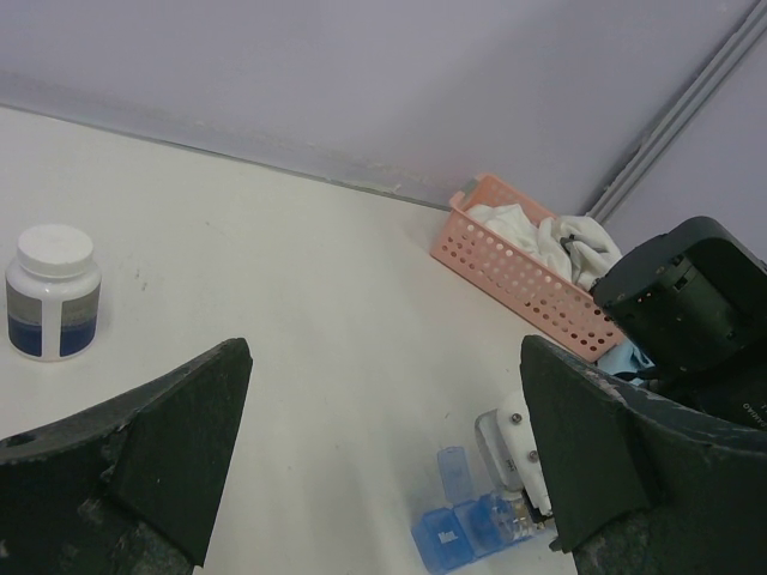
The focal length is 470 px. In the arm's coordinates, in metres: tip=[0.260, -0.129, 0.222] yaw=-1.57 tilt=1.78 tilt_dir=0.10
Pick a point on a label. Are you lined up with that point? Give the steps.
Label: pixel (25, 310)
Going straight down, the gripper lands: below the picture
Gap right in the picture ≈ -0.170 m
Gap up in the picture ≈ 0.115 m
Picture right, in the arm's axes = (cos(yaw), sin(yaw)) = (cos(-1.57), sin(-1.57)) = (0.001, -1.000)
Picture up, in the arm's axes = (-sin(yaw), cos(yaw)) = (1.000, 0.001)
Move = gap right * picture right + gap up * picture up = -0.170 * (0.001, -1.000) + 0.115 * (1.000, 0.001) = (0.115, 0.170) m
Target = tip + move = (0.260, -0.129) + (0.115, 0.170) = (0.375, 0.041) m
Distance to move = sqrt(0.115^2 + 0.170^2) = 0.205 m
Lined up (within 0.02 m)? 0.205 >= 0.02, so no
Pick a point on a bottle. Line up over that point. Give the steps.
Bottle: pixel (54, 274)
Going straight down, the gripper lands: below the picture
Gap right in the picture ≈ -0.158 m
Gap up in the picture ≈ 0.122 m
Picture right, in the arm's axes = (cos(yaw), sin(yaw)) = (cos(-1.57), sin(-1.57)) = (0.001, -1.000)
Picture up, in the arm's axes = (-sin(yaw), cos(yaw)) = (1.000, 0.001)
Move = gap right * picture right + gap up * picture up = -0.158 * (0.001, -1.000) + 0.122 * (1.000, 0.001) = (0.122, 0.158) m
Target = tip + move = (0.260, -0.129) + (0.122, 0.158) = (0.382, 0.029) m
Distance to move = sqrt(0.122^2 + 0.158^2) = 0.200 m
Lined up before moving (within 0.02 m)? 0.200 >= 0.02, so no
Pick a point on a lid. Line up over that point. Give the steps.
Lid: pixel (54, 250)
Going straight down, the gripper lands: below the picture
Gap right in the picture ≈ -0.164 m
Gap up in the picture ≈ 0.132 m
Picture right, in the arm's axes = (cos(yaw), sin(yaw)) = (cos(-1.57), sin(-1.57)) = (0.001, -1.000)
Picture up, in the arm's axes = (-sin(yaw), cos(yaw)) = (1.000, 0.001)
Move = gap right * picture right + gap up * picture up = -0.164 * (0.001, -1.000) + 0.132 * (1.000, 0.001) = (0.132, 0.164) m
Target = tip + move = (0.260, -0.129) + (0.132, 0.164) = (0.392, 0.035) m
Distance to move = sqrt(0.132^2 + 0.164^2) = 0.211 m
Lined up before moving (within 0.02 m)? 0.211 >= 0.02, so no
